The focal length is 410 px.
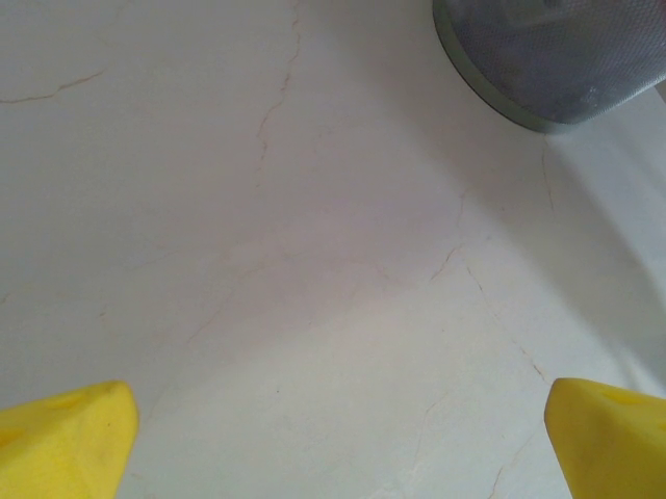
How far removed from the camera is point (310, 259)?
0.262 meters

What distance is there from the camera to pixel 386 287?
277 millimetres

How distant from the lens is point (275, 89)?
0.967 feet

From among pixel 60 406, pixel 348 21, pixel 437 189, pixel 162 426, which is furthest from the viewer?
pixel 348 21

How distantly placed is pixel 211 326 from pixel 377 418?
112 millimetres

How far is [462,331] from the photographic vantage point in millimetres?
290

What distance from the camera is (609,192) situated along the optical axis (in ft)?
1.361

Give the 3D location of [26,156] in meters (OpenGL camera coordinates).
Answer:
(-0.165, 0.050, -0.217)

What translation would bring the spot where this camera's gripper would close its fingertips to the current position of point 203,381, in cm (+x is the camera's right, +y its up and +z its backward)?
(-7.0, -3.5, -12.2)

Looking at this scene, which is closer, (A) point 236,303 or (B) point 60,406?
(B) point 60,406

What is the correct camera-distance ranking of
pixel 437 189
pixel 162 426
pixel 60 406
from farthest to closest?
1. pixel 437 189
2. pixel 162 426
3. pixel 60 406

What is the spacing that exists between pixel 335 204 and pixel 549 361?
0.204 meters

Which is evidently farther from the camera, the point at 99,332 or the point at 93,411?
the point at 99,332

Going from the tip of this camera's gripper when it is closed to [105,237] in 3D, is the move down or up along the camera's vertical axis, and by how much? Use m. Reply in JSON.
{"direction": "up", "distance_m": 0.041}

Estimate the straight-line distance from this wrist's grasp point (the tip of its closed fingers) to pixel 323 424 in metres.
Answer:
0.153

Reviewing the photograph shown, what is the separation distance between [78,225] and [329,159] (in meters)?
0.162

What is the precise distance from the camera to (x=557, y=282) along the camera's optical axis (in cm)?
34.3

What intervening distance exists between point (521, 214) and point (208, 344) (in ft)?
0.912

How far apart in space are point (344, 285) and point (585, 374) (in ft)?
0.703

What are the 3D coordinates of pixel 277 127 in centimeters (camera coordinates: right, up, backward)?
(-3.9, 8.5, -28.5)

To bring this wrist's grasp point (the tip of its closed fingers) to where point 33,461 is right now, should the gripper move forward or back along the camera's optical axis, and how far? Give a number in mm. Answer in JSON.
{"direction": "back", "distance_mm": 29}

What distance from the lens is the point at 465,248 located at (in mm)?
315

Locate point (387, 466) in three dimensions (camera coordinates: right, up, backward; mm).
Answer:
(32, -127, -238)

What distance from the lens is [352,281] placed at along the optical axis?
10.59 inches

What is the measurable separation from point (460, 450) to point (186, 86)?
0.969ft

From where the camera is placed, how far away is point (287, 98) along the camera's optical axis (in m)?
0.296

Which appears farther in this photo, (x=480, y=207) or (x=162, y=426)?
(x=480, y=207)
